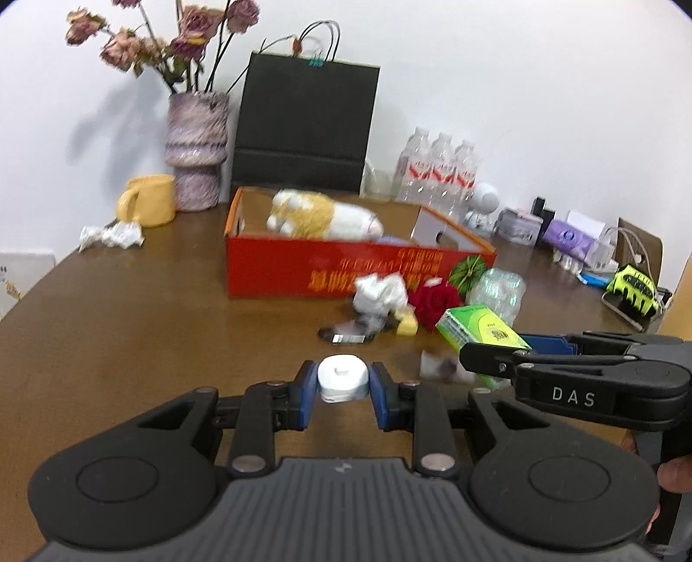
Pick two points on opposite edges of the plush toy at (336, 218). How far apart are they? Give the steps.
True size ≈ 12.6 cm
Endpoints: (271, 211), (381, 224)
Apparent size = √((381 - 271)² + (224 - 211)²) = 111 px
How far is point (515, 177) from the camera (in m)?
0.778
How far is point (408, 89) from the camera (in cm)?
63.4
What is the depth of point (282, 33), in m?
0.527
